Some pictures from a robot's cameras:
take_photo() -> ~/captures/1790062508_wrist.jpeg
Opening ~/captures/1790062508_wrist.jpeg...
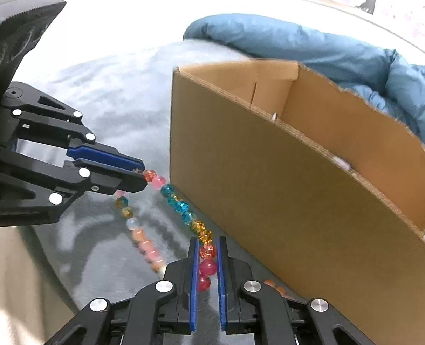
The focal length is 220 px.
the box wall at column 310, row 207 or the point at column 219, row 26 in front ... the box wall at column 310, row 207
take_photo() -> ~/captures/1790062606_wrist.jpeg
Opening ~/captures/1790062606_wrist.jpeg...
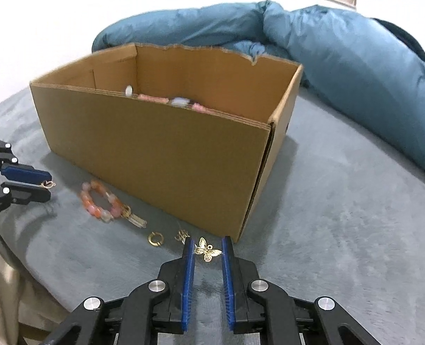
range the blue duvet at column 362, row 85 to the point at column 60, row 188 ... 514 mm
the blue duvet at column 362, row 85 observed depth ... 316 mm
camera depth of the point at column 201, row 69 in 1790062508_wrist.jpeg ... 156 mm
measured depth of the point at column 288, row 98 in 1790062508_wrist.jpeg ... 301 mm
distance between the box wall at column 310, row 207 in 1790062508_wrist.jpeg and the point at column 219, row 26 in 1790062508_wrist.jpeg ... 901 mm
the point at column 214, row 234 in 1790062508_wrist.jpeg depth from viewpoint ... 177 mm
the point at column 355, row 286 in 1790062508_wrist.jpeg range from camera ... 98 mm
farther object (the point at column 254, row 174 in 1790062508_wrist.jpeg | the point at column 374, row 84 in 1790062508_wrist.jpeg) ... the point at column 374, row 84 in 1790062508_wrist.jpeg
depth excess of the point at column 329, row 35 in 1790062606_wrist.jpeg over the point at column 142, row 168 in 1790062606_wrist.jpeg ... 166 mm
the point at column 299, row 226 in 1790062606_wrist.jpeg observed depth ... 194 mm
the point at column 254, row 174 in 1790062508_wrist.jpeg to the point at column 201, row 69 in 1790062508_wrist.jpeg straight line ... 93 mm
